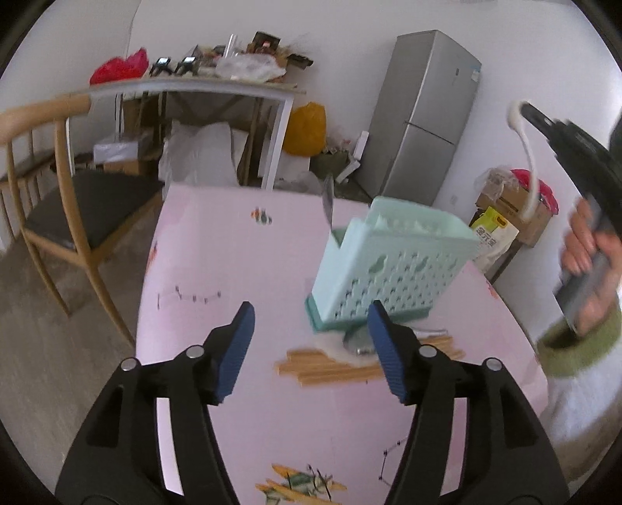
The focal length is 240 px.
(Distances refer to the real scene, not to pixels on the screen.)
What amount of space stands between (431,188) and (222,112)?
6.080ft

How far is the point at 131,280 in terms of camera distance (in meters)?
0.719

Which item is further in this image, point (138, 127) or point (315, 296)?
point (138, 127)

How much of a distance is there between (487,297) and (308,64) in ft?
6.417

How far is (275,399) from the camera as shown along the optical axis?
0.176m

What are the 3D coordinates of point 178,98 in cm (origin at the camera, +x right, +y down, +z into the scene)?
(-100.0, -110.9, 131.3)

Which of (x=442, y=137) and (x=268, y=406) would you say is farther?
(x=442, y=137)

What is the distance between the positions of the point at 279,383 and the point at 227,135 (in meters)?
1.422

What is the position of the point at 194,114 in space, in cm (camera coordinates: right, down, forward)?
(-88.7, -100.4, 144.0)

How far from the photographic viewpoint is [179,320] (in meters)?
0.210

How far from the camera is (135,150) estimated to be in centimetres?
85.7

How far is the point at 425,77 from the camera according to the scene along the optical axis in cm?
126.0

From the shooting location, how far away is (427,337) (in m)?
0.274

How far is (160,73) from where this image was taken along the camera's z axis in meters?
0.901

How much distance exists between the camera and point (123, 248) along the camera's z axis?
0.821 metres

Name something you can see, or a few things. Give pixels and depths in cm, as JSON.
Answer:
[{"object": "chopsticks", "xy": [330, 366], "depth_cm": 21.4}, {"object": "green basket", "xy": [393, 267], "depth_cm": 21.7}]

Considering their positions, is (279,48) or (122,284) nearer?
(122,284)

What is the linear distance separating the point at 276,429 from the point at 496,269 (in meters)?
1.751
